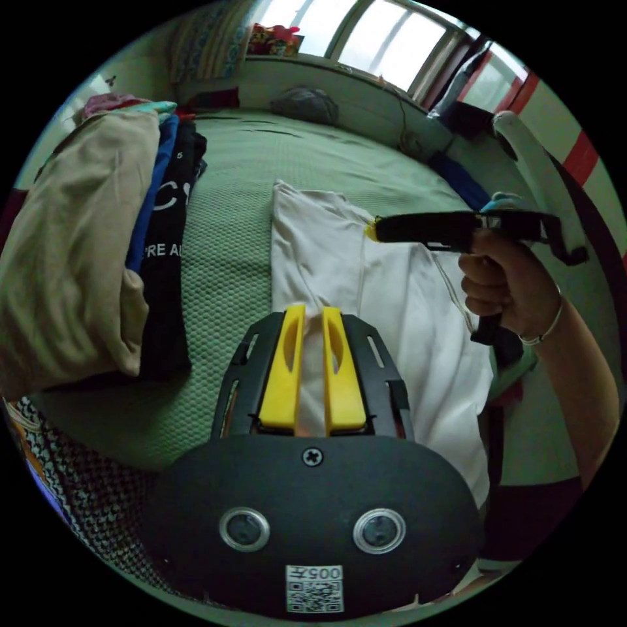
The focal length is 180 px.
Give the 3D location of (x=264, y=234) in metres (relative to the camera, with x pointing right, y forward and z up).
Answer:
(-0.087, 0.278, 0.140)

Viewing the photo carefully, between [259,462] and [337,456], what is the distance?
0.96 inches

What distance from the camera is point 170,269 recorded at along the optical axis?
16.9 cm

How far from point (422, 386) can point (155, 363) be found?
1.250ft

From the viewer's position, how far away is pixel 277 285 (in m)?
0.260

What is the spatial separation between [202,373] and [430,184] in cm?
137.6

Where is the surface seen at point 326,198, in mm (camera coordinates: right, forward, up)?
(24, 368, 276)

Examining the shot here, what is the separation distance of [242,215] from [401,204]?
0.505 meters

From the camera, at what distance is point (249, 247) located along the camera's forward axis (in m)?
0.261

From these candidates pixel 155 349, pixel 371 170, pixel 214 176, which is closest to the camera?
pixel 155 349

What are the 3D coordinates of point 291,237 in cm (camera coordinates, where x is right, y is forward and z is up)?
(-4.2, 29.0, 13.8)

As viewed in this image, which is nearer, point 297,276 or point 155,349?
point 155,349

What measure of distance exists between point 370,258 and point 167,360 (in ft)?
1.183

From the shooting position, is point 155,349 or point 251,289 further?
point 251,289

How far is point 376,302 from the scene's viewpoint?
306mm

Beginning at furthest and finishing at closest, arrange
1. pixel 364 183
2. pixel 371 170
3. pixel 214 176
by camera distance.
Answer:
1. pixel 371 170
2. pixel 364 183
3. pixel 214 176

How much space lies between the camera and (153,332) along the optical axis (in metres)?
0.149

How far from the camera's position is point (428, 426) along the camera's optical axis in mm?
247

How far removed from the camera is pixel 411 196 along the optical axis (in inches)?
21.60

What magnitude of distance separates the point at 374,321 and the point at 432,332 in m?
0.139

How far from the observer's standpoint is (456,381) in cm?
29.0

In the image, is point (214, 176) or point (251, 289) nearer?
point (251, 289)

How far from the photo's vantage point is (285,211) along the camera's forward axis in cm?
30.6
